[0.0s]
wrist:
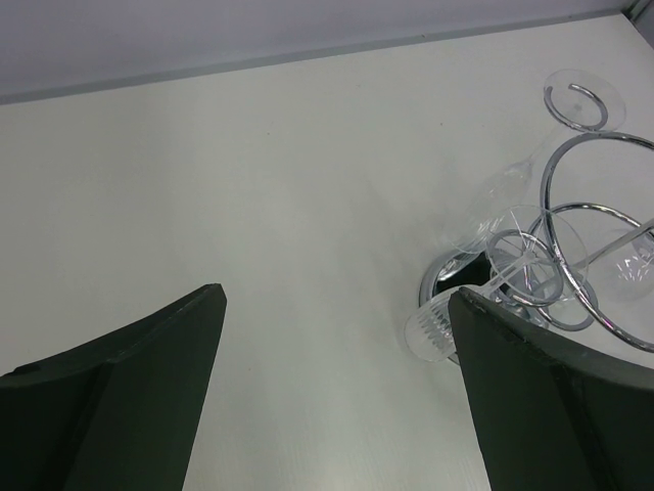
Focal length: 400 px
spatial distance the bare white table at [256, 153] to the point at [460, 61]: 366 mm
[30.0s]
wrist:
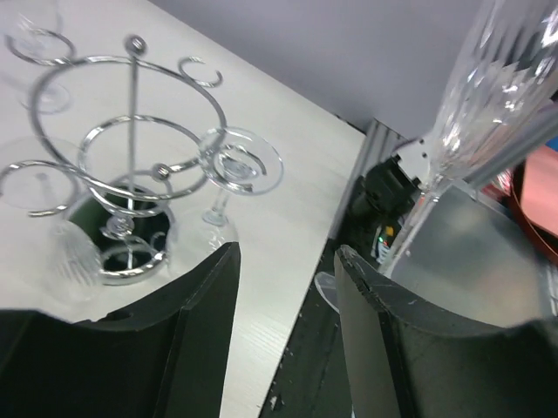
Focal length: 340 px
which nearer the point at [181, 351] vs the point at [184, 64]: the point at [181, 351]
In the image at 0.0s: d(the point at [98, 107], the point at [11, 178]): 140 mm
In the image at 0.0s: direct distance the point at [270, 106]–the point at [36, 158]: 305 mm
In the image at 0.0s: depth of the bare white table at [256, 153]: 525 mm
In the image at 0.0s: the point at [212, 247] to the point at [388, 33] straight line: 454 mm
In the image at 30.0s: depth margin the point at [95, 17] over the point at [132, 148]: 352 mm
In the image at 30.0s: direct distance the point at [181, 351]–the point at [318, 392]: 434 mm
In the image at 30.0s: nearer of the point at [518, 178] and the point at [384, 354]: the point at [384, 354]
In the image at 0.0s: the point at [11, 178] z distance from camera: 482 mm
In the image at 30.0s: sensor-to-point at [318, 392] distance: 446 mm
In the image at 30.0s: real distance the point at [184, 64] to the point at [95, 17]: 191 mm
